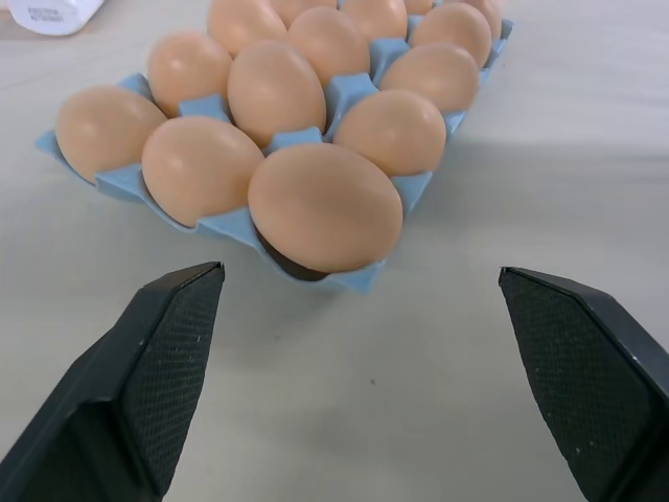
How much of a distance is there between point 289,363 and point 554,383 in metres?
0.077

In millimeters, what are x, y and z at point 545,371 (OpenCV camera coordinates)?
(42, 24, 82)

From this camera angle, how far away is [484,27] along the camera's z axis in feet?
0.659

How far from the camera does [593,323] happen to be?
0.221 feet

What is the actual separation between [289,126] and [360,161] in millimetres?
39

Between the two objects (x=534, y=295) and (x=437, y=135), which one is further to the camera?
(x=437, y=135)

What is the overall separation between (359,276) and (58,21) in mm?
299

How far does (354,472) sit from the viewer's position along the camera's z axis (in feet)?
0.363

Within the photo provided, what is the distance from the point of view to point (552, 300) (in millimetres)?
80

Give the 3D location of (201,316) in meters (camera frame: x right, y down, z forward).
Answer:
(-0.028, 0.013, 0.086)

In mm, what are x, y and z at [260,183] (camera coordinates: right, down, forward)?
(-21, -20, 120)

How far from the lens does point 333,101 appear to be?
16.8 centimetres

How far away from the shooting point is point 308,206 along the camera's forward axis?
0.370 feet

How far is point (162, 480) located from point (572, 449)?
7.1 centimetres

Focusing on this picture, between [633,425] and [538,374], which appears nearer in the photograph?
[633,425]

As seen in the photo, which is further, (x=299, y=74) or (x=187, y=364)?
(x=299, y=74)

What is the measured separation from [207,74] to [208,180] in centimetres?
5.8

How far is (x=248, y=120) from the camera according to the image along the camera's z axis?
15.1 centimetres

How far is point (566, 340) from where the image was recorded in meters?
0.074

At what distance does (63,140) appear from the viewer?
0.450ft

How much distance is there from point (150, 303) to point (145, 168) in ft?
0.234

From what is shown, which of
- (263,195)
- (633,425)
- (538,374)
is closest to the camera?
(633,425)

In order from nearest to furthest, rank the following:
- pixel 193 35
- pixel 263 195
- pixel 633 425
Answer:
pixel 633 425, pixel 263 195, pixel 193 35
